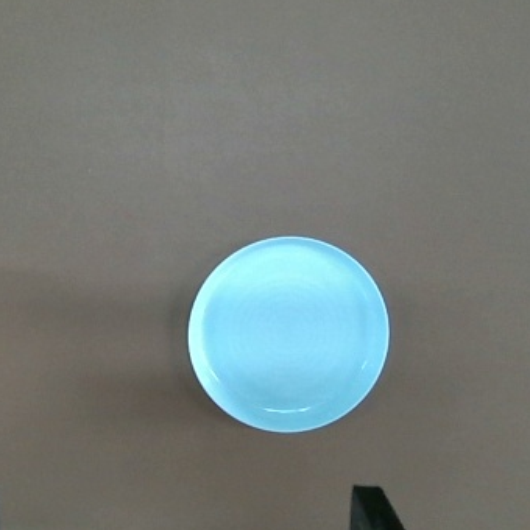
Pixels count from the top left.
Q: Give me the width of the blue plate, please. [centimetres] Format: JSON
A: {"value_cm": 18.6}
Q: If I'm looking through this camera, how far away is the blue plate in centimetres? Format: JSON
A: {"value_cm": 56.9}
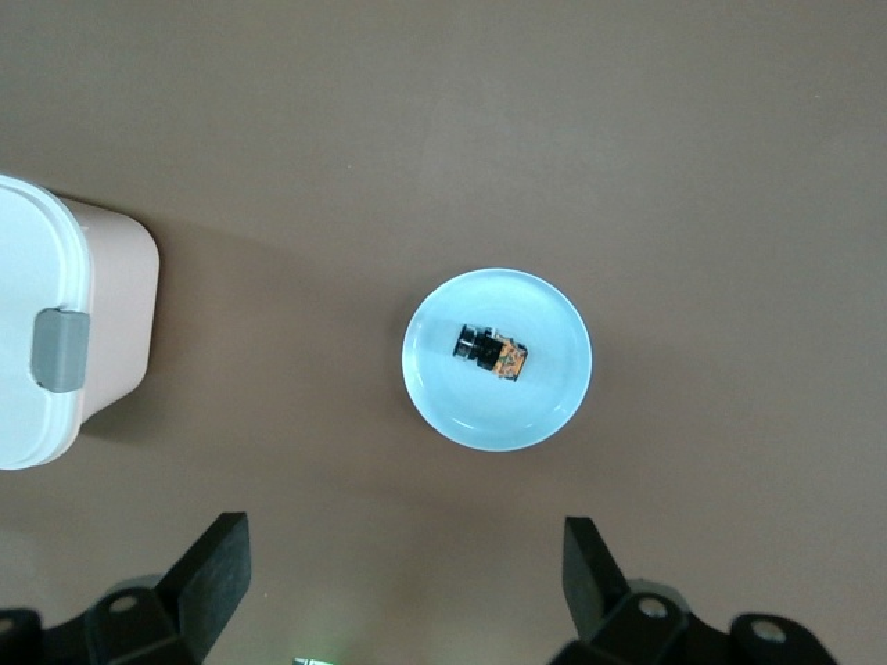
Q: If I'm looking through this camera, how far away is the blue plate in centimetres? Format: JSON
A: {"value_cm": 55.2}
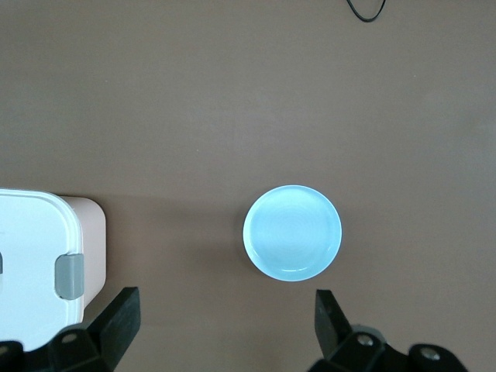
Q: If I'm looking through this camera, how far away is the blue plate in centimetres? Format: JSON
A: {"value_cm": 57.8}
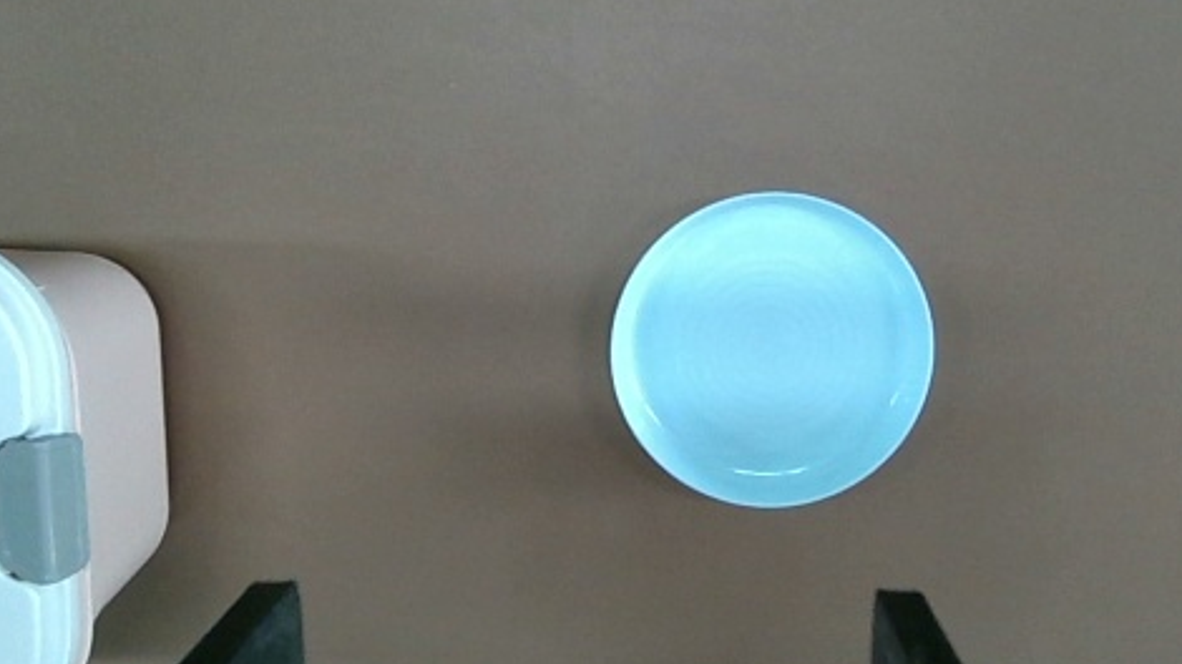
Q: If I'm looking through this camera, how far away is the blue plate in centimetres? Format: JSON
A: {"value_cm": 57.1}
